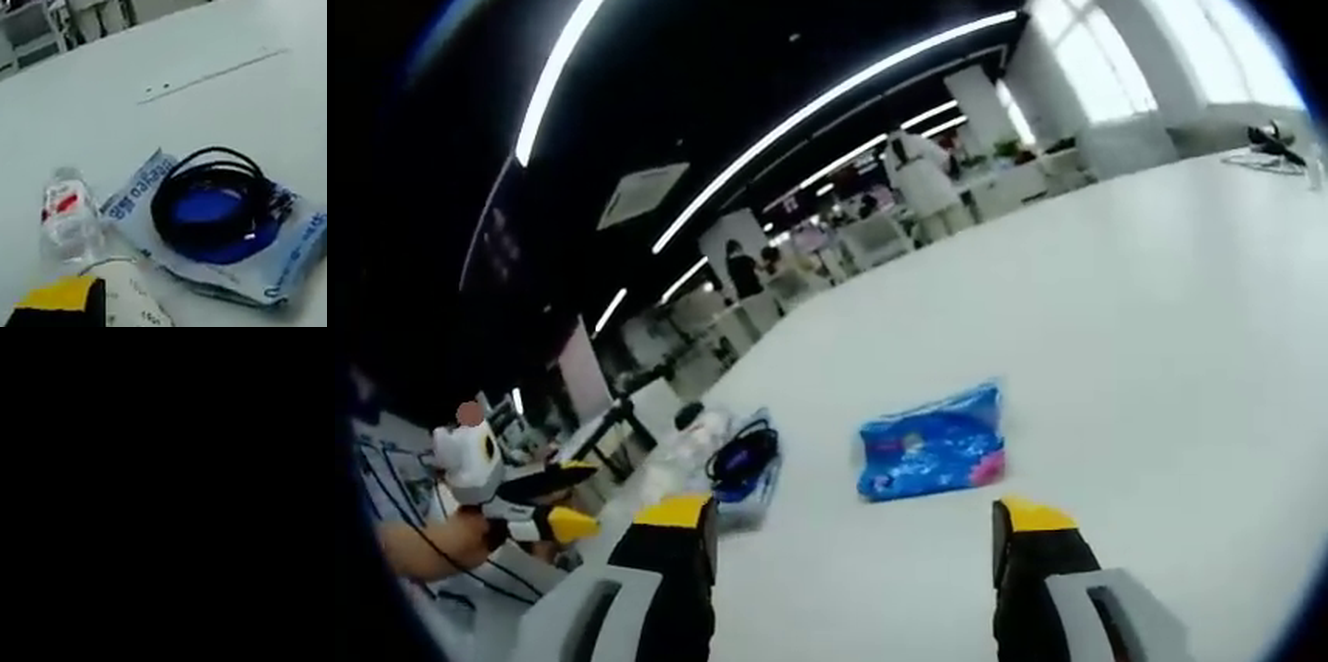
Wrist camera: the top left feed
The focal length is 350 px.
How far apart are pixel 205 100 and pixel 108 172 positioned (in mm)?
187

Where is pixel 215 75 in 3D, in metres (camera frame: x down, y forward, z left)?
(-0.150, 0.577, -0.086)

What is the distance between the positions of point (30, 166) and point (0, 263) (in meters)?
0.19

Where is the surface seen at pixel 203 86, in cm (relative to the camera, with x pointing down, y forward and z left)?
(-12.4, 55.4, -6.4)

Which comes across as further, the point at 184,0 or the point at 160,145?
the point at 184,0

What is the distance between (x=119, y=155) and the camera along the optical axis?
0.46 meters

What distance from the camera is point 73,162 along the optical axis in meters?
0.49

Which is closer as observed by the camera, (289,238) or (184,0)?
(289,238)

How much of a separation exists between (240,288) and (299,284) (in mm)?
46

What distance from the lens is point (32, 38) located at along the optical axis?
2512 mm

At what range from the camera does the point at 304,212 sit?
0.909 feet

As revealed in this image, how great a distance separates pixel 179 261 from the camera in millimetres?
278

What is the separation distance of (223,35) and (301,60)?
0.857 ft

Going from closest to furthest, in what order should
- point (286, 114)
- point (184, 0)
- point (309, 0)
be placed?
point (286, 114), point (309, 0), point (184, 0)

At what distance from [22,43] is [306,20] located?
7.953 feet

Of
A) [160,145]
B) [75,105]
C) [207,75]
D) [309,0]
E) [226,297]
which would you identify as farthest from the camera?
[309,0]

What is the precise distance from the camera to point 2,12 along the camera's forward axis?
2.38 m

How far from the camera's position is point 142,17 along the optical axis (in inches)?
121.47

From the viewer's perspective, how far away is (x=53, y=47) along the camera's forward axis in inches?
100.29

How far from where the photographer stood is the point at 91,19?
2636mm

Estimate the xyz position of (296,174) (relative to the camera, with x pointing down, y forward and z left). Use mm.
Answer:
(12, 331, -132)

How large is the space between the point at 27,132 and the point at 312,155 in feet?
1.69

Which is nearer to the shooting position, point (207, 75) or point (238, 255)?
point (238, 255)
